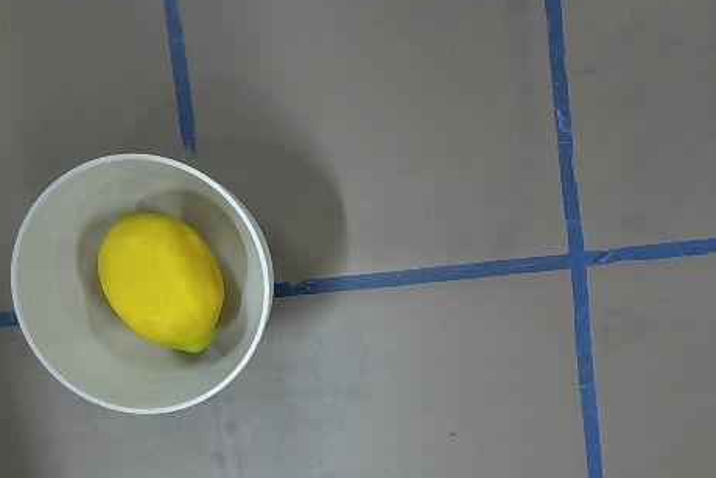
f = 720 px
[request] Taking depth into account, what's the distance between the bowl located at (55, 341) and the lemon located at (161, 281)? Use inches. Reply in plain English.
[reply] Going straight from the bowl located at (55, 341) to the lemon located at (161, 281) covers 2.9 in.
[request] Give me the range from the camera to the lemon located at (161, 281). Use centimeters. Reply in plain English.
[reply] The lemon located at (161, 281) appears at a camera distance of 42.9 cm.
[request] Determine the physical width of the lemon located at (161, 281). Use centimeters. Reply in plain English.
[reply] Edge to edge, the lemon located at (161, 281) spans 7.7 cm.
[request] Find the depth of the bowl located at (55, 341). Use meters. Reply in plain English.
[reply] Measured from the camera, the bowl located at (55, 341) is 0.431 m away.
